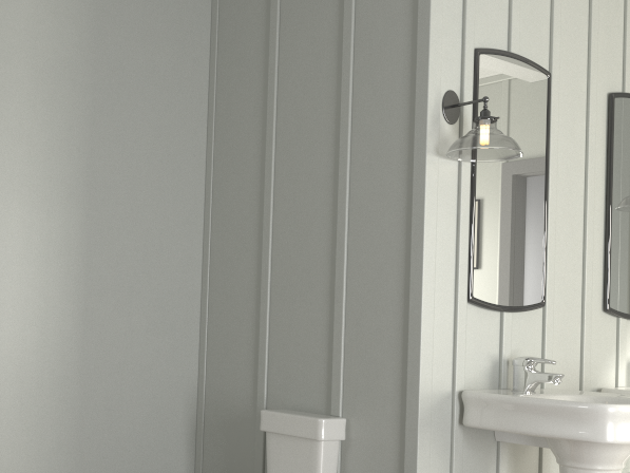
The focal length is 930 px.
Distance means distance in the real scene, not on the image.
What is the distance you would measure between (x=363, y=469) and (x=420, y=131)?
1113 mm

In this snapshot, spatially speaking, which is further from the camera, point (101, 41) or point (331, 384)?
point (101, 41)

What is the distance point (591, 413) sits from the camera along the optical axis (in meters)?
2.69

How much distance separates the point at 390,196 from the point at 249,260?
2.45ft

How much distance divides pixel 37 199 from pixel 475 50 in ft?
5.28

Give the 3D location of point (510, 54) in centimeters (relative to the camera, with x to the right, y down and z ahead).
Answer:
(65, -61, 329)

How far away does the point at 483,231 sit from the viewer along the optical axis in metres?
3.16

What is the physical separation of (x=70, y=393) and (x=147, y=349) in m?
0.37

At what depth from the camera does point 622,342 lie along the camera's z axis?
3.72 metres

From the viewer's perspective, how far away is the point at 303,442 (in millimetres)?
3132

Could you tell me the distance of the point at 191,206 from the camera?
3.81 m

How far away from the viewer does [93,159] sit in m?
3.51

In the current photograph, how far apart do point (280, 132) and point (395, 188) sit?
2.12 ft

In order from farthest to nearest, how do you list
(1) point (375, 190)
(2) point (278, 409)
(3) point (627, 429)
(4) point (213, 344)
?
(4) point (213, 344) > (2) point (278, 409) > (1) point (375, 190) > (3) point (627, 429)

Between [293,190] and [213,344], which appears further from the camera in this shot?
[213,344]

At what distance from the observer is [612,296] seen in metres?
3.68

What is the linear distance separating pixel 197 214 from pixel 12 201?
82 cm

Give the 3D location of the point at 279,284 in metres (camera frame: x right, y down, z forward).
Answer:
(-0.13, 0.18, 3.47)

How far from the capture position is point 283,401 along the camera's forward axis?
11.2 ft

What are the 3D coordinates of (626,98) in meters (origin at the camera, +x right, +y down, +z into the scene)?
(1.19, -0.53, 3.80)

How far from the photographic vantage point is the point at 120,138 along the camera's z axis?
3599 millimetres

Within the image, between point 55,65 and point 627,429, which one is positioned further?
point 55,65

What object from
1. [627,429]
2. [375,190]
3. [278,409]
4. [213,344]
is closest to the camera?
[627,429]
